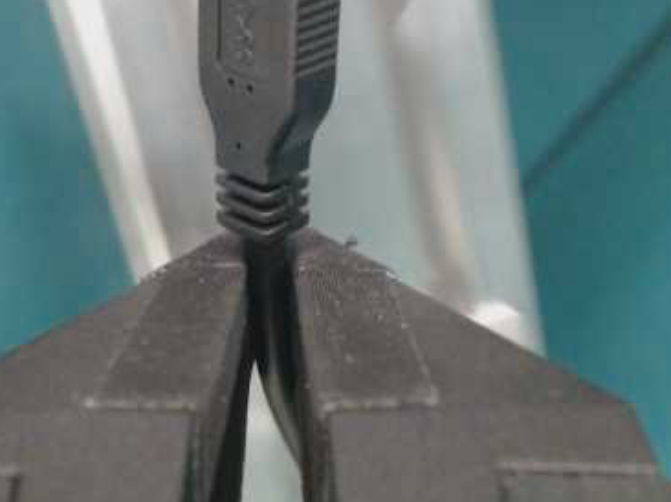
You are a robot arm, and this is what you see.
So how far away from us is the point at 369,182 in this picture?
199 mm

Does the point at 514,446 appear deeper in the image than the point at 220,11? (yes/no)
no

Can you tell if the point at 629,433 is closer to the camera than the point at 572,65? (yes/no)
yes

